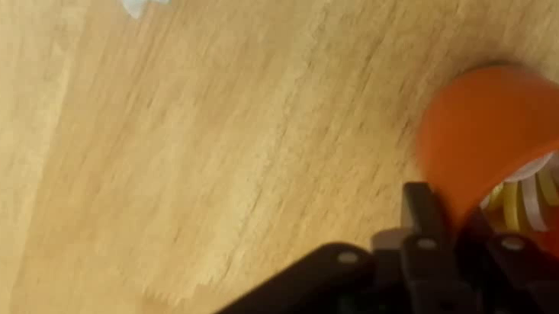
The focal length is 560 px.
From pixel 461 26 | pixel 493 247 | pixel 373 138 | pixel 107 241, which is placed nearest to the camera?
pixel 493 247

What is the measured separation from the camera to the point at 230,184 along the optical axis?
0.239m

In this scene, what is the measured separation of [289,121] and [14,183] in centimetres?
12.0

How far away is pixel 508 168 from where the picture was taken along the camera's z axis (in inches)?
5.34

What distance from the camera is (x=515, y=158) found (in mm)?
136

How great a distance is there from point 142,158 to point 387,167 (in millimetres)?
101

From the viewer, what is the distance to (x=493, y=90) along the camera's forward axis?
0.589 feet

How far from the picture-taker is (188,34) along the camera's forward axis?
0.216 metres

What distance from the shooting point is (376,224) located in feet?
0.785

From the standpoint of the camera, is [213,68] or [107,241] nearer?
[213,68]

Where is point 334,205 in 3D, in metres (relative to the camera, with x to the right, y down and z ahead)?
(0.024, 0.021, 0.238)

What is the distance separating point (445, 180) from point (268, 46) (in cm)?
9.0

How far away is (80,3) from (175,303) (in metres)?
0.137

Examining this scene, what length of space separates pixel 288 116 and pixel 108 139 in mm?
75

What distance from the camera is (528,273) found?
0.112 m

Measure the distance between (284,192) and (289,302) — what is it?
5.25 inches

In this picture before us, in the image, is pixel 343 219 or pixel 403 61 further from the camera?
pixel 343 219

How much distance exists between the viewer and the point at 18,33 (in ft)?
0.732

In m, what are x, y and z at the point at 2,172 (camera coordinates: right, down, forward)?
(-0.115, 0.007, 0.247)

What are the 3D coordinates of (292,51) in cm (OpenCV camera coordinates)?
(0.5, -4.0, 21.4)

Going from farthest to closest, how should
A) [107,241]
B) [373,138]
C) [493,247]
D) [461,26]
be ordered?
[107,241], [373,138], [461,26], [493,247]

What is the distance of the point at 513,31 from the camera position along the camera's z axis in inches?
7.96
